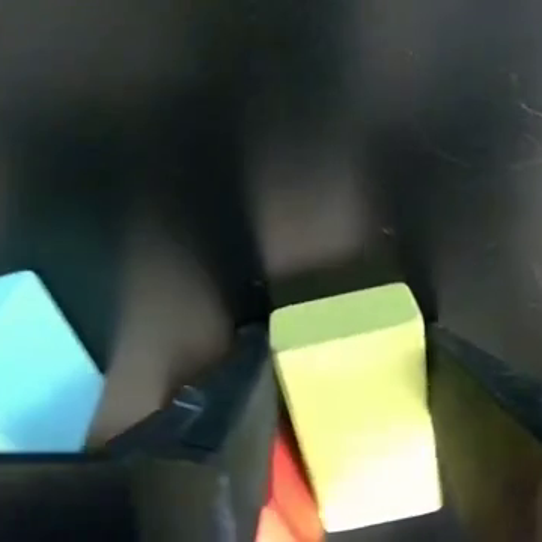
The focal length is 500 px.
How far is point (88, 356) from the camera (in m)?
0.102
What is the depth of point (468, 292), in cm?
10.6
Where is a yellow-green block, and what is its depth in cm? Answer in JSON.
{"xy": [348, 341], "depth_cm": 9.0}
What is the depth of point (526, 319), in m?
0.112
